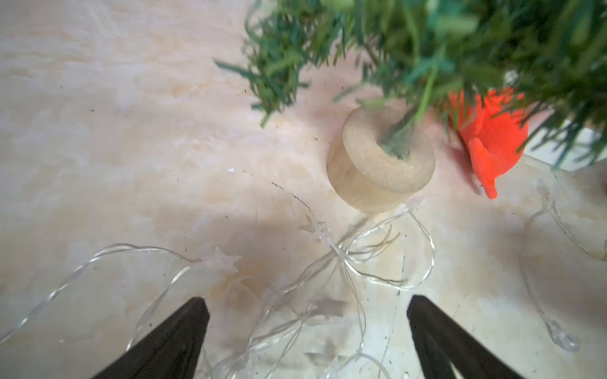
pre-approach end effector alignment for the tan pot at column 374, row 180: Right: 2 inches, then up: 0 inches
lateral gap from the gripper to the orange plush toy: Right: 9 inches
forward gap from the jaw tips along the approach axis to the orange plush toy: 7 inches
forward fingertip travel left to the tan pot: 4 inches
